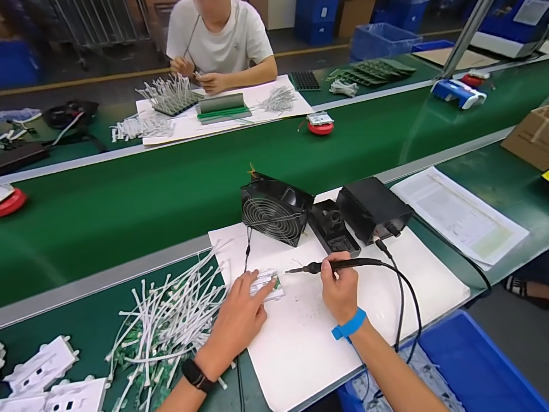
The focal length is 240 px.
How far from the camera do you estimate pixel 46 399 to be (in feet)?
1.21

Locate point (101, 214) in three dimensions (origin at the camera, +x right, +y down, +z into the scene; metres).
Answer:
(-0.591, 0.030, 0.808)

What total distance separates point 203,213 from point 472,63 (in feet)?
5.56

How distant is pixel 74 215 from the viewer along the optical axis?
29.57 inches

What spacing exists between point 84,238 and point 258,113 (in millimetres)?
769

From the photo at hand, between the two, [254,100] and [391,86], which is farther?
[391,86]

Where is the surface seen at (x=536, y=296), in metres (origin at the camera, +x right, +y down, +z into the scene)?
(1.228, 0.422, 1.109)

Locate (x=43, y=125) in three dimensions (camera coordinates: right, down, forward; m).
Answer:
(-0.805, -0.280, 0.826)

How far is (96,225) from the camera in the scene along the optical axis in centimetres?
81.6

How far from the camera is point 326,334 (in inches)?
18.01

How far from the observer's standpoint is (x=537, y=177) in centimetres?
68.9

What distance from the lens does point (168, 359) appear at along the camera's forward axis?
408 mm

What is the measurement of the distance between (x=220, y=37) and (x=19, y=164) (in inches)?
34.73

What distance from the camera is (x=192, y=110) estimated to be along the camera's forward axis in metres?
0.92

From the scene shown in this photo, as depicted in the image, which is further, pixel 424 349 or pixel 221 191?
pixel 221 191

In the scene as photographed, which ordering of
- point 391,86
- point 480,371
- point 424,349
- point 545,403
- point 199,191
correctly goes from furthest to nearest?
1. point 391,86
2. point 199,191
3. point 424,349
4. point 480,371
5. point 545,403

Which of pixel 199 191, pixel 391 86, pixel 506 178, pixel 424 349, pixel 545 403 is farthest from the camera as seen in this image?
pixel 391 86

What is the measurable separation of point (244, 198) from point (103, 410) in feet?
1.38

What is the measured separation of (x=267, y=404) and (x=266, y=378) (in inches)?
1.39

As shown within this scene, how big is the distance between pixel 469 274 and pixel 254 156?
0.82m

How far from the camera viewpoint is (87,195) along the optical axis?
0.76 metres

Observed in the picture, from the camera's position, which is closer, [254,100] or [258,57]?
[254,100]

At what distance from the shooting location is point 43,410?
360 millimetres
